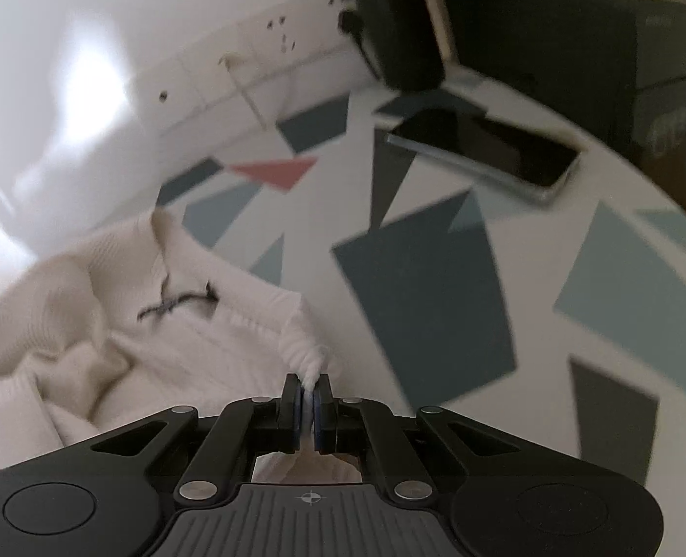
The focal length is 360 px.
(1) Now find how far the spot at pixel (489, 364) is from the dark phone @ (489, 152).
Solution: 17.9 cm.
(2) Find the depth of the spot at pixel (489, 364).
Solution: 17.7 cm.
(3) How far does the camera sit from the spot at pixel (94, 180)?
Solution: 42.9 cm.
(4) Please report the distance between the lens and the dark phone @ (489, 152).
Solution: 26.9 cm.
